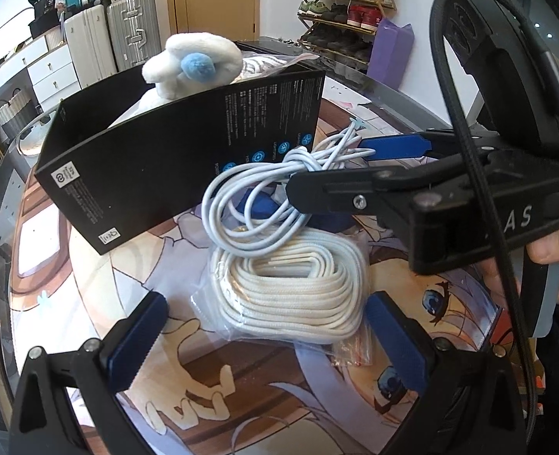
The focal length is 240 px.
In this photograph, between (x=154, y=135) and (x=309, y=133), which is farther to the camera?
(x=309, y=133)

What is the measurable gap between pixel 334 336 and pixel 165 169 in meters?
0.117

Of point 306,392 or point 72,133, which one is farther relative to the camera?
point 72,133

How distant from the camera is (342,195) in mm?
86

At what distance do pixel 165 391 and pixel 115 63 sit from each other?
191.2 centimetres

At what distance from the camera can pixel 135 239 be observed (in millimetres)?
130

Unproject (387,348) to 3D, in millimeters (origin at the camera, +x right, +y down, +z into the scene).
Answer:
(46, 50, 83)

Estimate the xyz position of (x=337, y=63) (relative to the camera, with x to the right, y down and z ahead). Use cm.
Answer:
(12.1, -32.9, 38.9)

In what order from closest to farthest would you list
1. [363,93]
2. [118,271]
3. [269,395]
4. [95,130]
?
1. [269,395]
2. [118,271]
3. [95,130]
4. [363,93]

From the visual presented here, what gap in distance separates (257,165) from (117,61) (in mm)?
1814

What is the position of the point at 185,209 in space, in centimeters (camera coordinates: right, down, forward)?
(-6.1, -1.1, 14.5)

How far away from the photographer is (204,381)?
0.091m

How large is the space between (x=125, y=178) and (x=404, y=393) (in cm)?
18.2

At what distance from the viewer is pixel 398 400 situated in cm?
8.8

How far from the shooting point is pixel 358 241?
0.143 meters

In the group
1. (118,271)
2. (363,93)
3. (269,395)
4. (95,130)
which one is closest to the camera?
(269,395)

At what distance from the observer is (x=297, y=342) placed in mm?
106

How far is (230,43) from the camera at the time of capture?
3.21 inches

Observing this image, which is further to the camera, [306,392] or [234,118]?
[234,118]

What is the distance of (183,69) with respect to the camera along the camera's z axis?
0.071 metres

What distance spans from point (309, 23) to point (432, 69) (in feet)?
3.323

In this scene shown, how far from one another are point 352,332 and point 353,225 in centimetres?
7.2

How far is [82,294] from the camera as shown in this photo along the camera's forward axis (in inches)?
4.11
